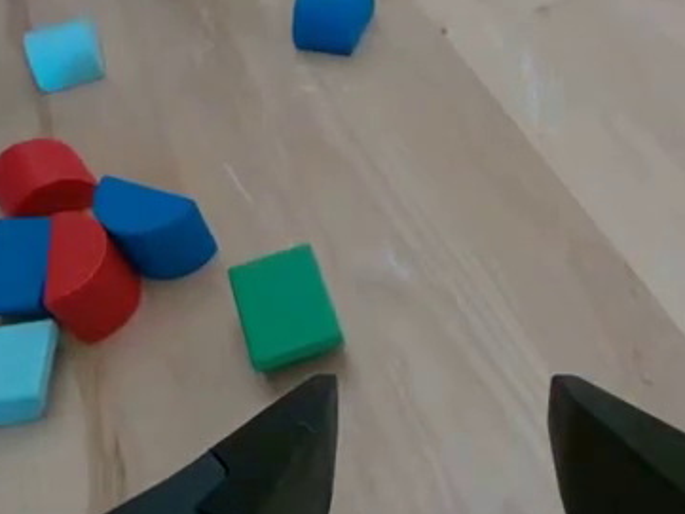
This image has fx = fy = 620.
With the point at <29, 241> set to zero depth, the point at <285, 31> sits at nine centimetres.
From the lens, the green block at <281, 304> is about twenty centimetres away.
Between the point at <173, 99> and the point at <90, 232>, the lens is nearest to the point at <90, 232>.
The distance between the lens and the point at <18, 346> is twenty-one centimetres.
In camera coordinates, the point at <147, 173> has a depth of twenty-seven centimetres.
